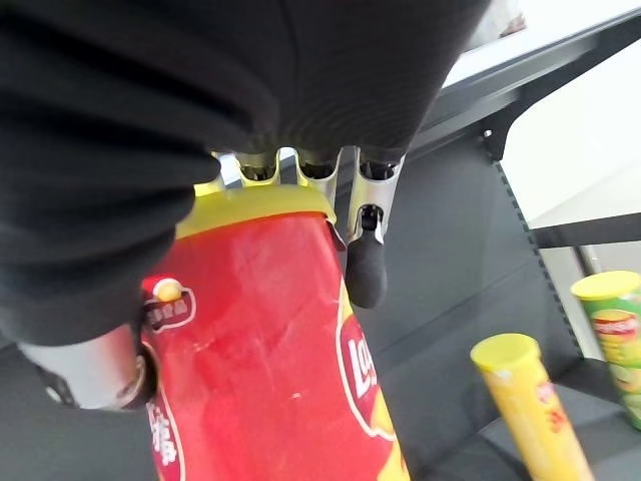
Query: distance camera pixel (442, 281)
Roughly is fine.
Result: I'd say 51 centimeters.
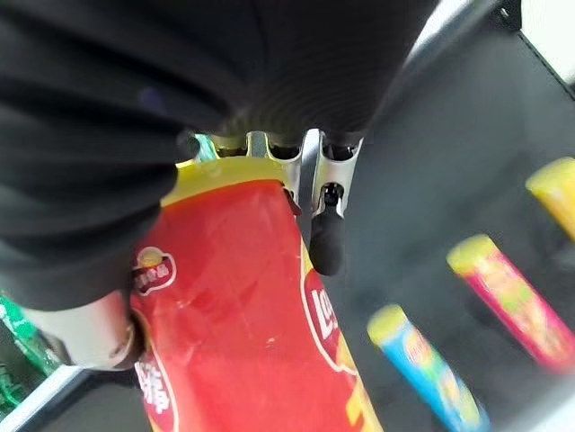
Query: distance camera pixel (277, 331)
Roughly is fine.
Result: I'd say 9 centimeters.
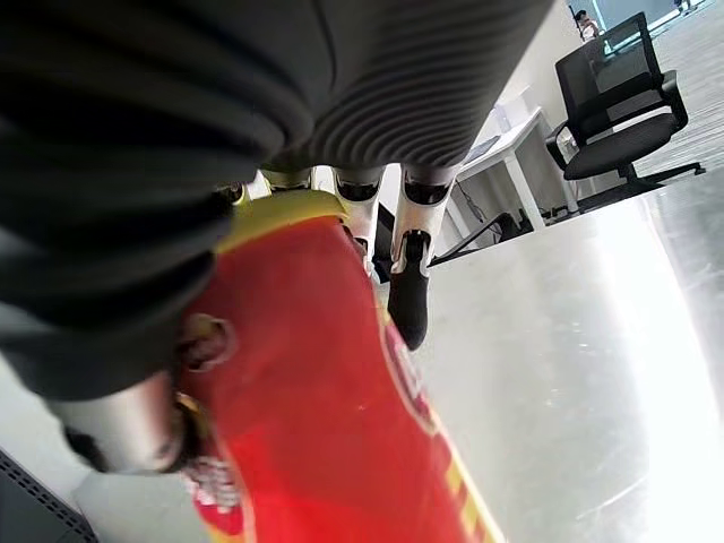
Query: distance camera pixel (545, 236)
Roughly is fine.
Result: I'd say 48 centimeters.
